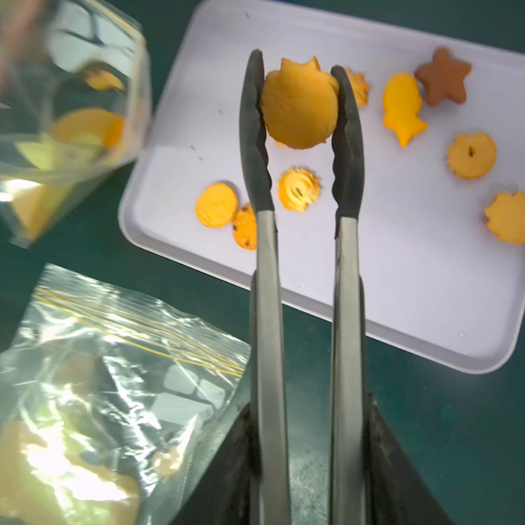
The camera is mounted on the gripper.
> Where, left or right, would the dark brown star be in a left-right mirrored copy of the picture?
left
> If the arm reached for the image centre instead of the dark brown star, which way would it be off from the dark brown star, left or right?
left
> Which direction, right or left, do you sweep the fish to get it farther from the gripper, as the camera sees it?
right
